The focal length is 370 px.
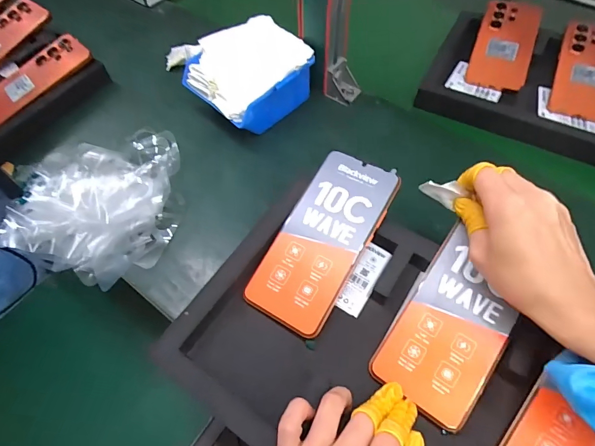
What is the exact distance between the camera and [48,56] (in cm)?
51.7

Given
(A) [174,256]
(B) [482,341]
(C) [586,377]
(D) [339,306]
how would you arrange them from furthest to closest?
1. (A) [174,256]
2. (D) [339,306]
3. (B) [482,341]
4. (C) [586,377]

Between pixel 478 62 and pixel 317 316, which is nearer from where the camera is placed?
pixel 317 316

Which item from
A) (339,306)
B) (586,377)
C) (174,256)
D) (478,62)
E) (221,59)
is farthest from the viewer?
(478,62)

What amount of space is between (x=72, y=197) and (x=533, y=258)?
0.459 metres

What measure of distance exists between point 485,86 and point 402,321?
0.386 meters

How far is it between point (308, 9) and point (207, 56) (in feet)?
0.451

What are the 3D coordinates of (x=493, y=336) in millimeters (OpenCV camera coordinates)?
(153, 89, 292)

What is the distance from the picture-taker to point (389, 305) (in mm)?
339

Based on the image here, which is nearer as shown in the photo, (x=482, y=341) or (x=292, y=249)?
(x=482, y=341)

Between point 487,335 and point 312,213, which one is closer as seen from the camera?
point 487,335

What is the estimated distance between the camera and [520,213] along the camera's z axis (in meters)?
0.260

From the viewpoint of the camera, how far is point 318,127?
0.496 meters

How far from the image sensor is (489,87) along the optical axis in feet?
1.714

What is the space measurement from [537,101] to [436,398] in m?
0.433

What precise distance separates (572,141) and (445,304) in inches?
12.43

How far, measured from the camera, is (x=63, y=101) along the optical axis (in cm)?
49.2

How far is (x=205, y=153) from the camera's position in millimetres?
465

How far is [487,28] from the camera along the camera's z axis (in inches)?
21.43

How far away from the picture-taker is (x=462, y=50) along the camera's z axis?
554mm

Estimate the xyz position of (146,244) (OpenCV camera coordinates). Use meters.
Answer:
(-0.164, 0.023, 0.403)

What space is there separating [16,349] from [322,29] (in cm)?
71.2

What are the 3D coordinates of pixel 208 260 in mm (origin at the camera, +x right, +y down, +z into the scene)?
(-104, 43, 433)
